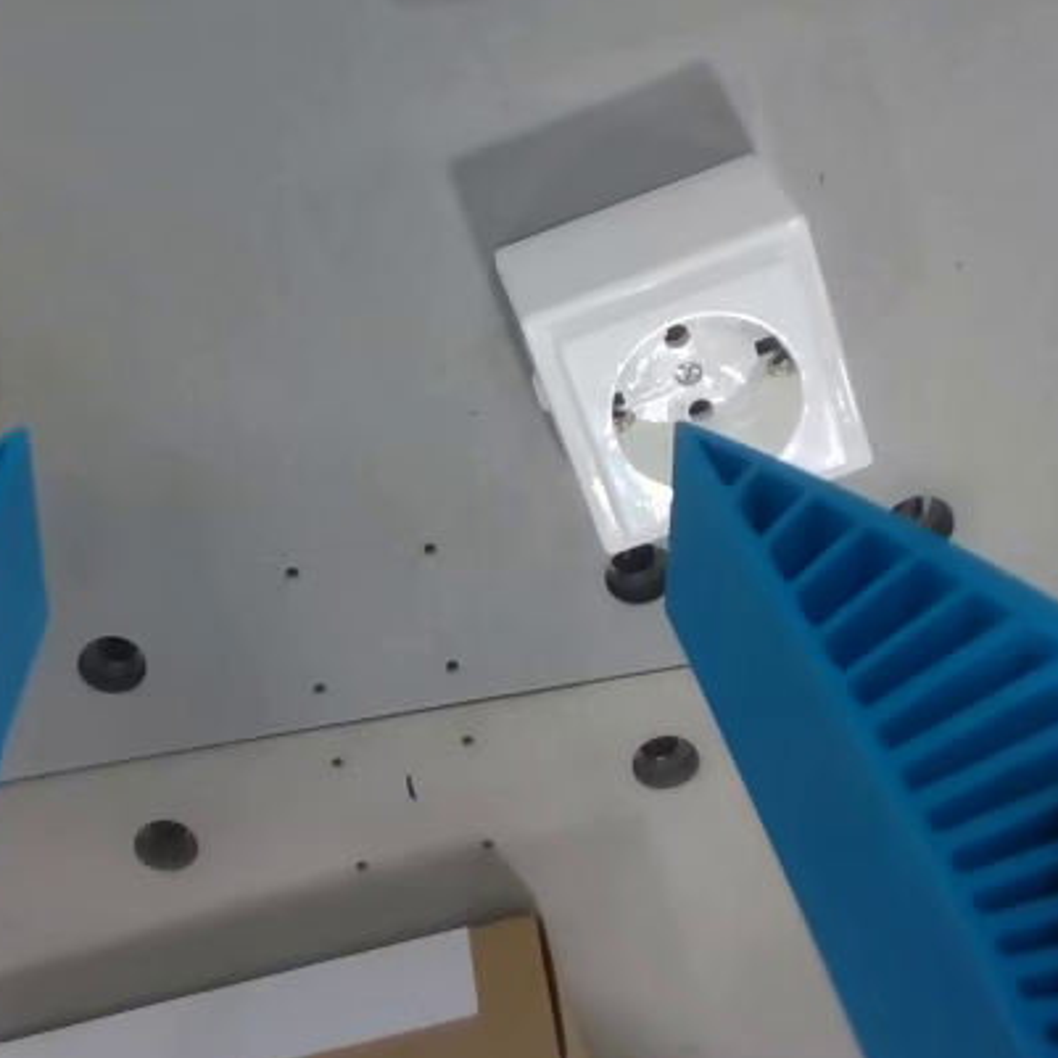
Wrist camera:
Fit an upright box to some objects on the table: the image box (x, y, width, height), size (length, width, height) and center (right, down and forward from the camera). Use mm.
- white power socket: [496, 156, 375, 398], [61, 61, 51], [32, -42, 362] mm

